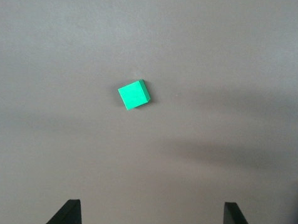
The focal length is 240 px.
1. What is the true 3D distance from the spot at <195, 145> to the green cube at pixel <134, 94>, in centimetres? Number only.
13.1
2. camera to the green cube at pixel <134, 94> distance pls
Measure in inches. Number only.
14.3
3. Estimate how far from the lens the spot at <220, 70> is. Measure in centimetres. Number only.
36.6
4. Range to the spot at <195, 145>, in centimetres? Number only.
39.5
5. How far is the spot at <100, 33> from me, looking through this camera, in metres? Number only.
0.383
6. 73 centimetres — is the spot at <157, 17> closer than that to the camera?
Yes
